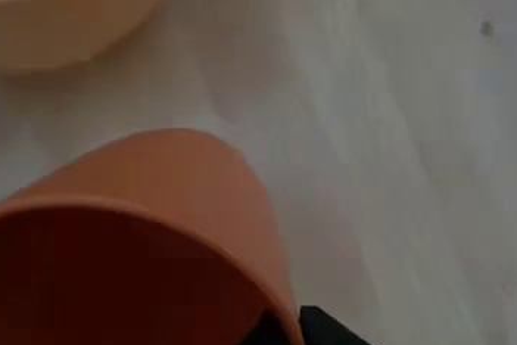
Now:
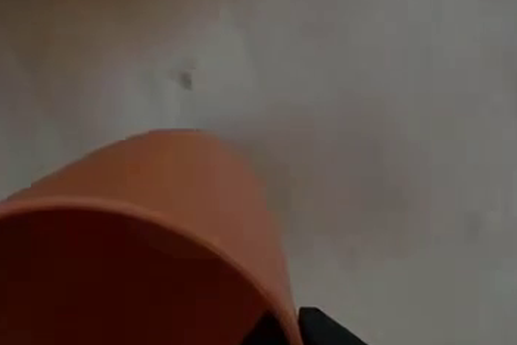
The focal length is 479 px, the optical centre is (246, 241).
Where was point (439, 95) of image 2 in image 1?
[412, 283]
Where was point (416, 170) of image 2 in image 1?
[392, 341]
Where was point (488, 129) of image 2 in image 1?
[451, 313]
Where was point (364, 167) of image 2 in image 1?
hidden
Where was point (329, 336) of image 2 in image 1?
on the gripper
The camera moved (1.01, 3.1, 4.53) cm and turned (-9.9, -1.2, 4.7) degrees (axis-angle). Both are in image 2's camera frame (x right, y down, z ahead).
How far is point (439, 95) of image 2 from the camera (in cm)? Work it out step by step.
In image 1: (412, 283)
Lens distortion: small
Corrected for the turn = (412, 283) rotated by (9.9, 1.2, -4.7) degrees = (423, 186)
Shift in y = 186 - 95 = 91 px
Pixels from centre = 186 - 241 = -55 px
Depth = (focal length · move down - pixels from centre · move ahead) / shift = (479 · 3.1 - (-55) · 4.53) / 91 = (1484.9 - (-249.15)) / 91 = 1734.05 / 91 = 19.1 cm
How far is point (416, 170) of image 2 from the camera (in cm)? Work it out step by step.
In image 1: (392, 341)
Lens distortion: small
Corrected for the turn = (392, 341) rotated by (9.9, 1.2, -4.7) degrees = (404, 245)
Shift in y = 245 - 170 = 75 px
Pixels from centre = 245 - 241 = 4 px
Depth = (focal length · move down - pixels from centre · move ahead) / shift = (479 · 3.1 - 4 · 4.53) / 75 = (1484.9 - 18.12) / 75 = 1466.78 / 75 = 19.6 cm
